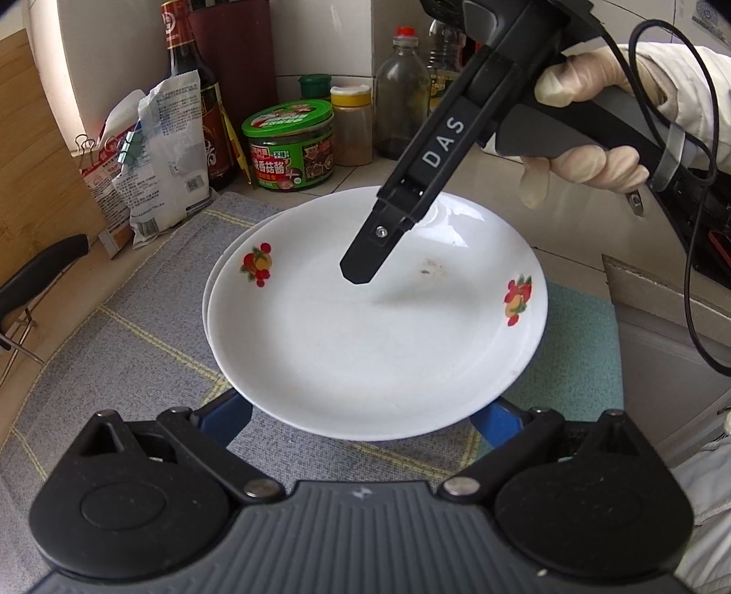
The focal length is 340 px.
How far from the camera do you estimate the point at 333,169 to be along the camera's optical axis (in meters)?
0.38

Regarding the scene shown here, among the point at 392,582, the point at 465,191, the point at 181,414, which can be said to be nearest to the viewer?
the point at 392,582

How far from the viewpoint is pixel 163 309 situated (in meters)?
0.24

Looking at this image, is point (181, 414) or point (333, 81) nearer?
point (181, 414)

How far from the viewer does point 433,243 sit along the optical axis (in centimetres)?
20.8

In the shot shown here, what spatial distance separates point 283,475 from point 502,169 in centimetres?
42.6

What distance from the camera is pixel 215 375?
20.5 cm

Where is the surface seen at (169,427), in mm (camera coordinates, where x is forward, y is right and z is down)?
(81, -55, 34)

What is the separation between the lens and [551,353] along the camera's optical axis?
0.21 m

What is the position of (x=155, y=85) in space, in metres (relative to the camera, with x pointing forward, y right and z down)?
(0.303, -0.263, -0.280)

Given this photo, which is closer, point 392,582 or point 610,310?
point 392,582

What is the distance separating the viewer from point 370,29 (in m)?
0.31

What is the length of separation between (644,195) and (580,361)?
0.43 metres

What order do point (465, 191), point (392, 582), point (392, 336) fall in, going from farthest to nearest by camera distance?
1. point (465, 191)
2. point (392, 336)
3. point (392, 582)

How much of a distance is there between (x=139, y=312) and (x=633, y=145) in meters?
0.36

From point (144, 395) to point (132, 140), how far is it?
0.23m

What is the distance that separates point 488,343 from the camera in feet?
0.50

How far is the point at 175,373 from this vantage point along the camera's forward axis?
20.5cm

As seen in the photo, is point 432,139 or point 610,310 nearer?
point 432,139

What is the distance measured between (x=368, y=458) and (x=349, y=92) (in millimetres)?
360

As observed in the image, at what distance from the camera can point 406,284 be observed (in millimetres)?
193

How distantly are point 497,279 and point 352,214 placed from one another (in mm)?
104

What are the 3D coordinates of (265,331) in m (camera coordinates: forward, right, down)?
(0.170, -0.050, 0.013)
